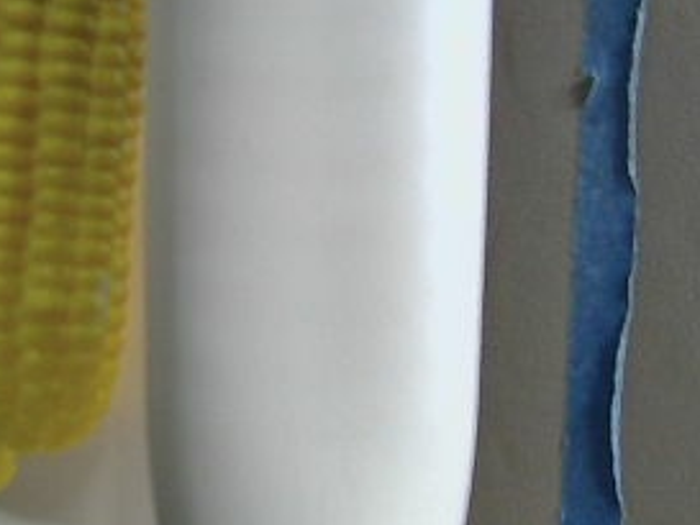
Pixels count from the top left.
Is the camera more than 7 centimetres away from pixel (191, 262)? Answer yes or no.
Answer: yes
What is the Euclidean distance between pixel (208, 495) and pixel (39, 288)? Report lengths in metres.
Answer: 0.08 metres
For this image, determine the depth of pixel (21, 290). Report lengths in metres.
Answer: 0.17 metres
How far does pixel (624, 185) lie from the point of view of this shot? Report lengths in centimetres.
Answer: 21 centimetres
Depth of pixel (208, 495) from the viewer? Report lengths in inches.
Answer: 4 inches
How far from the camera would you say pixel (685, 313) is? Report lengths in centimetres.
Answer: 21 centimetres
